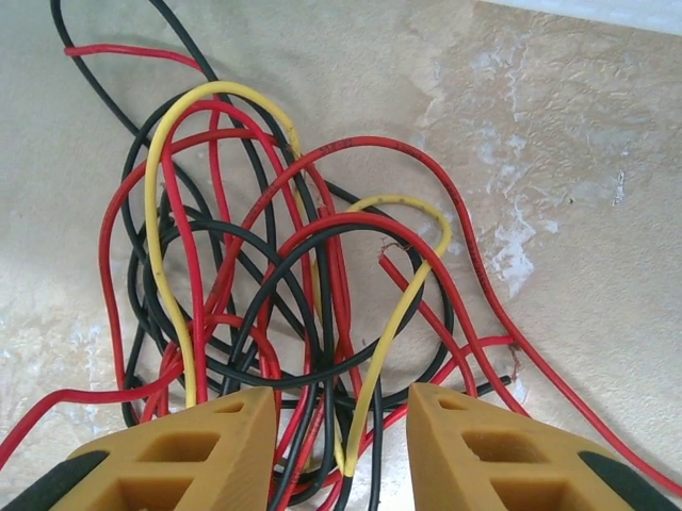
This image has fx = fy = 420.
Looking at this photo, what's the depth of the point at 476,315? 15.1 centimetres.
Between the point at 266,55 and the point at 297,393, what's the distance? roughly 13.3 centimetres
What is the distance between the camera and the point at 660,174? About 14.2 centimetres.
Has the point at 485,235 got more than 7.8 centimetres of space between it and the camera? Yes.
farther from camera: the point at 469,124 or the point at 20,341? The point at 20,341 is the farther one.
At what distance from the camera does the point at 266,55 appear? I'd estimate 16.6 centimetres.
